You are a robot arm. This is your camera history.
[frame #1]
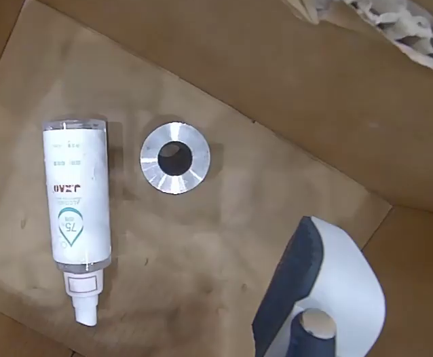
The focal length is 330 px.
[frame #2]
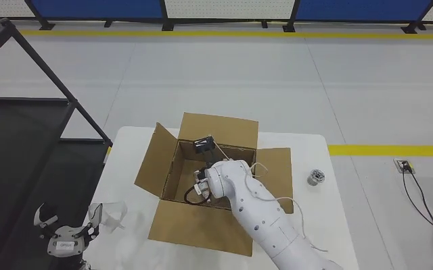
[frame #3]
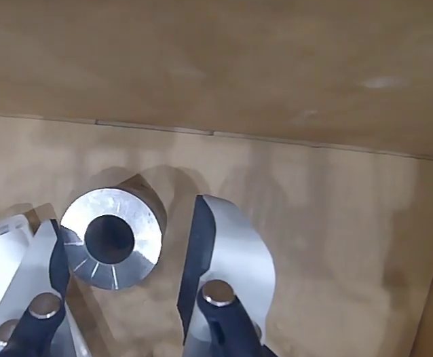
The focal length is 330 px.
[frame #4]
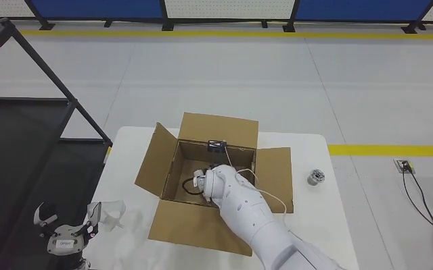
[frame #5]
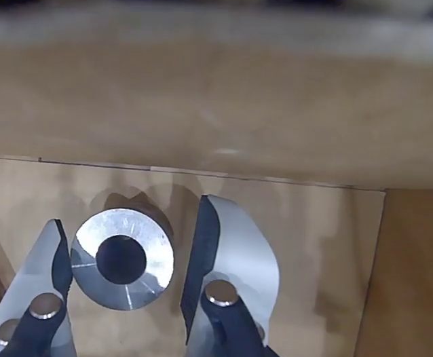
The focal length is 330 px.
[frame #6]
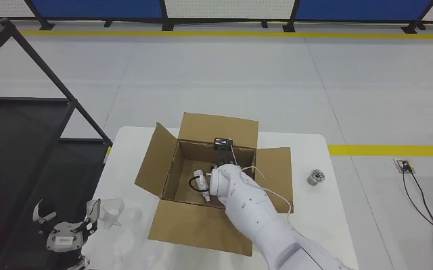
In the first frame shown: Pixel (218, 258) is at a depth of 24.7 cm.
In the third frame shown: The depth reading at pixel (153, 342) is 16.9 cm.
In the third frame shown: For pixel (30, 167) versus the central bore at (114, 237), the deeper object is pixel (30, 167).
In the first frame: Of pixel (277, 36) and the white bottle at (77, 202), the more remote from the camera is the white bottle at (77, 202).
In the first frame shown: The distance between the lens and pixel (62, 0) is 18.7 cm.
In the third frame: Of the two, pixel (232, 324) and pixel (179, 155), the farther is pixel (179, 155).
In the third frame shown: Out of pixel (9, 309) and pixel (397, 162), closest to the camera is pixel (9, 309).
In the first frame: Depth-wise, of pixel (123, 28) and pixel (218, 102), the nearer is pixel (123, 28).
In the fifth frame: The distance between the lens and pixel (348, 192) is 18.8 cm.
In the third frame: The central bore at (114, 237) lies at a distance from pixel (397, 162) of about 14.5 cm.
